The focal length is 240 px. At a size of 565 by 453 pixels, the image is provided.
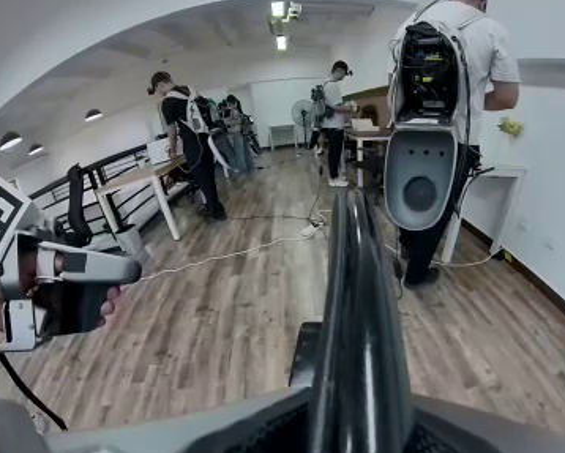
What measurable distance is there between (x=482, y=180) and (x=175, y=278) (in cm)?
277.8

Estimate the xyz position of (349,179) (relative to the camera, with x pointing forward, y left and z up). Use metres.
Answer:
(3.821, -1.064, 0.800)

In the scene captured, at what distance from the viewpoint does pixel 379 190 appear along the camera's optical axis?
10.172ft

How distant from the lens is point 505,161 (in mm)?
1347

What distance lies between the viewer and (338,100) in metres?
3.081

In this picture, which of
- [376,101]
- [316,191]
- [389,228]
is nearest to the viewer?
[389,228]

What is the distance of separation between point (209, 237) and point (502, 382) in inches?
108.26

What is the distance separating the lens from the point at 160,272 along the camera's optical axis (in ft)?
7.117

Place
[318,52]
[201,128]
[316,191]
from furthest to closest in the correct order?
[318,52] > [316,191] > [201,128]

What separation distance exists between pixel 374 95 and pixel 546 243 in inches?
163.93

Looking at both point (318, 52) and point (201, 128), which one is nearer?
point (201, 128)

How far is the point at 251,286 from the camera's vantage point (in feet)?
5.640

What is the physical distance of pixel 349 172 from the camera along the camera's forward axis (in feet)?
13.641

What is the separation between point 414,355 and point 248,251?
162.5 centimetres

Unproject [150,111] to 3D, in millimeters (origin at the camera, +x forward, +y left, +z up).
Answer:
(7455, 4308, 3725)

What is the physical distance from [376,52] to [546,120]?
3.456 meters

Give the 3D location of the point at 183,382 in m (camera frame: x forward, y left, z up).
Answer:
(1.092, 0.561, -0.777)

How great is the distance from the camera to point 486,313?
3.327ft

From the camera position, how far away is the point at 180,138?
2.658 metres

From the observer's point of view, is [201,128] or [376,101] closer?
[201,128]

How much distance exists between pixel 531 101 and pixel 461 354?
1.776 metres

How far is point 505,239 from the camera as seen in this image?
54.49 inches

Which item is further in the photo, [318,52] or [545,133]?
[318,52]
